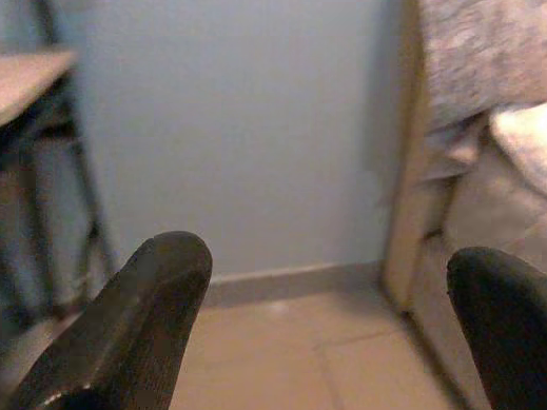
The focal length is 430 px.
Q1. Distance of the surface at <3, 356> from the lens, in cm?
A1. Close to 90.3 centimeters.

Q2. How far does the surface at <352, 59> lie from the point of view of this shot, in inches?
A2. 33.8 inches, roughly.

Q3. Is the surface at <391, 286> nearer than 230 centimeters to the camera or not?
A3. Yes

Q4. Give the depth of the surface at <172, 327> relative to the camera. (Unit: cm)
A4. The surface at <172, 327> sits about 7.9 centimeters away.

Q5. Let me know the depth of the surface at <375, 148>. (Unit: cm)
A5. 96.0 centimeters or so.

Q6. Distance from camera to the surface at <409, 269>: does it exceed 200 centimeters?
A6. No

